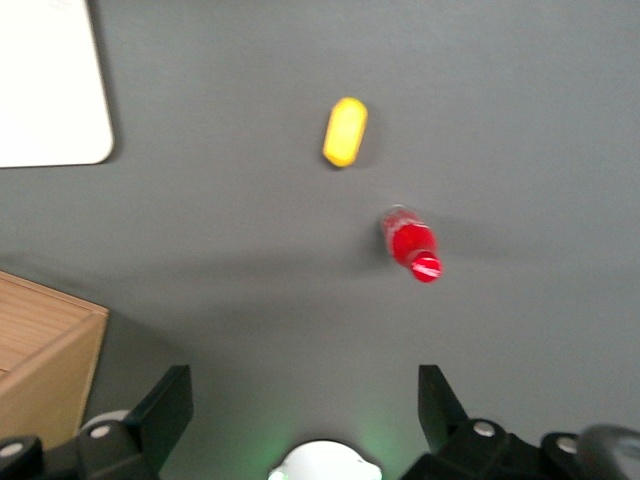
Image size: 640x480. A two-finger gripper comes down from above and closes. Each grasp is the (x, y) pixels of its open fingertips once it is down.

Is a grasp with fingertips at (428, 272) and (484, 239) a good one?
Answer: No

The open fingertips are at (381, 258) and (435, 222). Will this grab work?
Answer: No

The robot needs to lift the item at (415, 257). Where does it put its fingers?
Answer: [[396, 270], [439, 242]]

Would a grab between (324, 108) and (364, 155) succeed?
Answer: Yes

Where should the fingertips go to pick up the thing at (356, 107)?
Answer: [[321, 127], [366, 138]]

